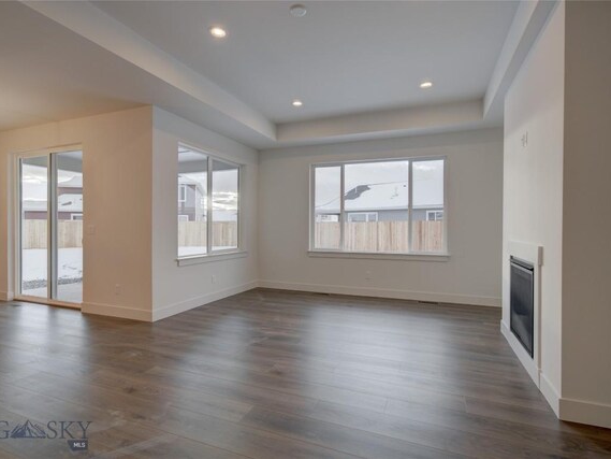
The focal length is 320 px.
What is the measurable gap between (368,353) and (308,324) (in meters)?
1.08

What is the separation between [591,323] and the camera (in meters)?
1.97

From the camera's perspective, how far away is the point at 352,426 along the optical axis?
75.7 inches

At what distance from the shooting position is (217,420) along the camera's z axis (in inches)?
77.6

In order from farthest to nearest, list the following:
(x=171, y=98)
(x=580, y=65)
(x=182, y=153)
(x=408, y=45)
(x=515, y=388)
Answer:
(x=182, y=153) → (x=171, y=98) → (x=408, y=45) → (x=515, y=388) → (x=580, y=65)

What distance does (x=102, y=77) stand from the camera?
10.6ft

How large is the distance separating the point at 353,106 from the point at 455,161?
1855 mm

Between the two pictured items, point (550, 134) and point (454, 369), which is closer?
point (550, 134)

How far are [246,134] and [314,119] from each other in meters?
1.16

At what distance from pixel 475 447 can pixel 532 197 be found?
1.95m

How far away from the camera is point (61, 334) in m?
3.50

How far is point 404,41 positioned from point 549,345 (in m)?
2.86

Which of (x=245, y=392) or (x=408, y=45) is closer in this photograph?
(x=245, y=392)

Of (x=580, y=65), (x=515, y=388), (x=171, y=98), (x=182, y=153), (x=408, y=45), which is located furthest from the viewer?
(x=182, y=153)

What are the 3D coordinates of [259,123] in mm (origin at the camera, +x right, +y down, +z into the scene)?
(-740, -1694, 5112)

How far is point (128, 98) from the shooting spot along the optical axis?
3.74 meters

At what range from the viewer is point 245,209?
6083mm

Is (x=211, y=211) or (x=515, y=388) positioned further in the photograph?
(x=211, y=211)

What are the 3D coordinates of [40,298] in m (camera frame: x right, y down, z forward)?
(-4.14, 1.07, 5.00)

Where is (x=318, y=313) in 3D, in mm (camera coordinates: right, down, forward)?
(176, 1169, 4477)

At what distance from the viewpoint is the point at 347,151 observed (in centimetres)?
576

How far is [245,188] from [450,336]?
423 centimetres

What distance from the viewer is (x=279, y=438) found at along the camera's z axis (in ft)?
5.94
